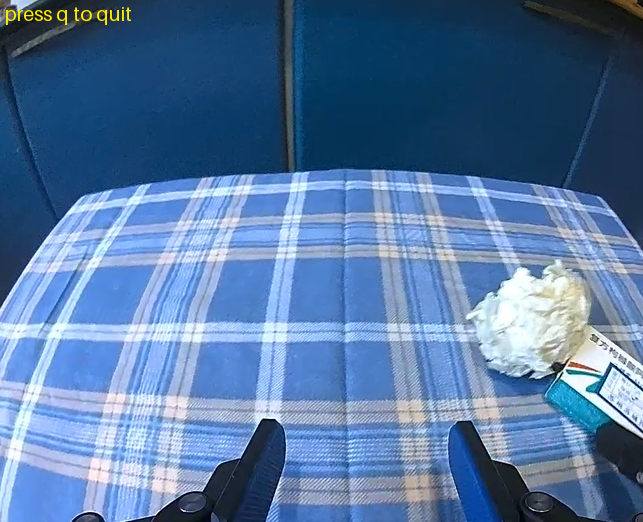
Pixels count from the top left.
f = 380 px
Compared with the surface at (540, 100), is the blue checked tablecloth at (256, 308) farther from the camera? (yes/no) no
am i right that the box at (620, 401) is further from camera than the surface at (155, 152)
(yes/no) no
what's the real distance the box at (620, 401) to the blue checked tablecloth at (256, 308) around 20.4 cm
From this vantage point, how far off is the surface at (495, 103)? around 46.7 cm
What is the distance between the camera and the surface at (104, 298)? around 22.8 cm
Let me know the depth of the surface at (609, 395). around 13.9 cm
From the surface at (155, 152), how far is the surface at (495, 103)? around 46.3 cm
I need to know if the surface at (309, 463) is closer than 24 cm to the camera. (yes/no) yes
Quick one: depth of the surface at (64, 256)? around 26.9 cm
